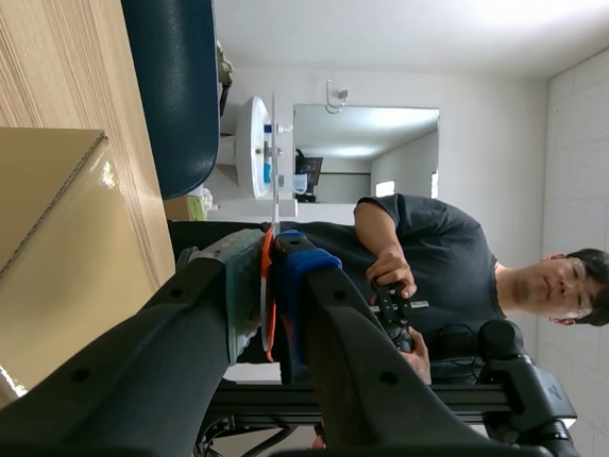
distance from camera to pixel (x=147, y=222)? Answer in mm. A rough figure will do. Number only. 505
Pixel (x=269, y=151) is how far from the camera? Answer in mm. A rough figure will do. Number only. 2458
Pixel (x=96, y=81) nearer to the lens than pixel (x=1, y=224)? No.
Determine whether pixel (x=589, y=43) is located at a distance greater than 1500 millimeters from the camera. Yes.
Give an estimate of the distance between pixel (x=96, y=81) and pixel (x=269, y=151). Answer in mm. A rough figure will do. Number only. 2112
Tell me the distance between pixel (x=147, y=222) and pixel (x=189, y=163). Answer in mm. A rough figure will do. Number only. 112
Would you say pixel (x=189, y=163) is behind pixel (x=503, y=277), depth-wise, from the camera's view? No.
